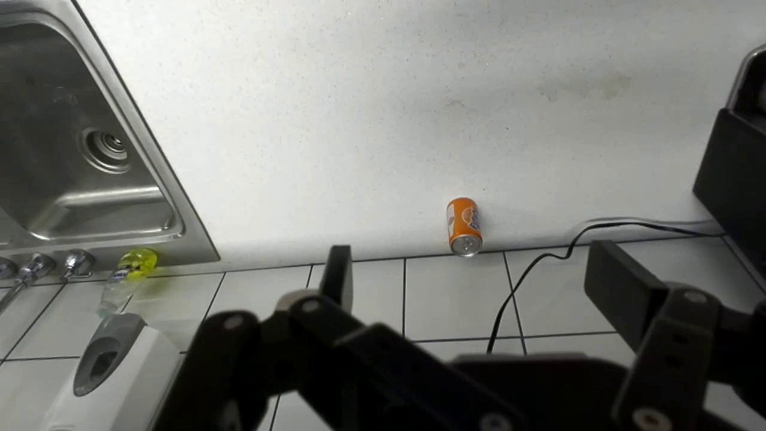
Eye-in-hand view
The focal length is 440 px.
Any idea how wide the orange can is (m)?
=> about 0.054 m
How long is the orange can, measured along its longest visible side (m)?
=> about 0.106 m
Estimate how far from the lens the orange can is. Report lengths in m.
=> about 0.750 m
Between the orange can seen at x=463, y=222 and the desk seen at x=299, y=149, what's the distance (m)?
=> about 0.308 m
